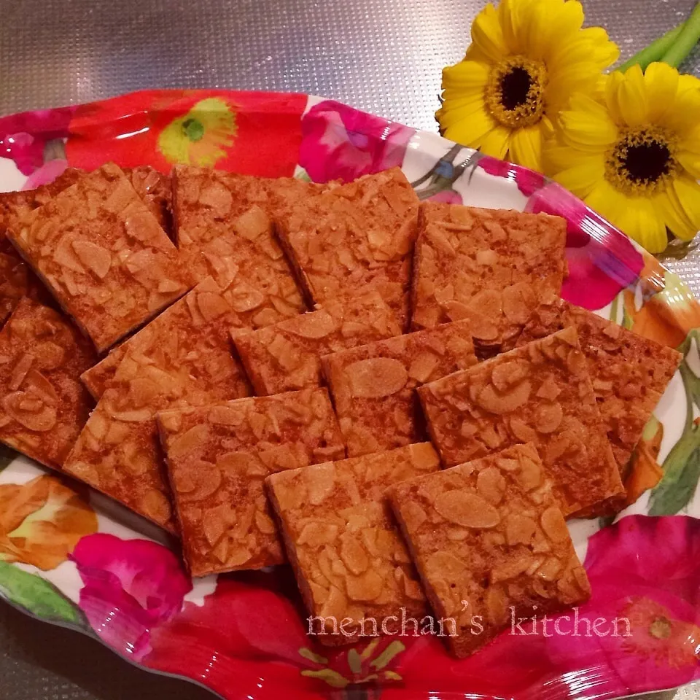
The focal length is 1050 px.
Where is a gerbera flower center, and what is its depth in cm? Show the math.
Position in the image: (642, 161)
Edges: (610, 182), (672, 141)
Size in pixels = √((672 - 610)² + (182 - 141)²) = 74 px
Actual size ≈ 2.4 cm
Depth = focal length · actual size / size in pixels = 1050 · 2.4 / 74 = 34.1 cm
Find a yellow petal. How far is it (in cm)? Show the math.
Position in the image: (638, 221)
Edges: (611, 198), (666, 243)
Size in pixels = √((666 - 611)² + (243 - 198)²) = 71 px
Actual size ≈ 2.3 cm
Depth = focal length · actual size / size in pixels = 1050 · 2.3 / 71 = 34.0 cm
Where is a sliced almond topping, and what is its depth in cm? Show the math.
Position in the image: (467, 510)
Edges: (435, 499), (499, 520)
Size in pixels = √((499 - 435)² + (520 - 499)²) = 67 px
Actual size ≈ 1.8 cm
Depth = focal length · actual size / size in pixels = 1050 · 1.8 / 67 = 28.2 cm
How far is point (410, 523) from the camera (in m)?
0.28
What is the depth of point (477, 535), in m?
0.28
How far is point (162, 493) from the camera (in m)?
0.29
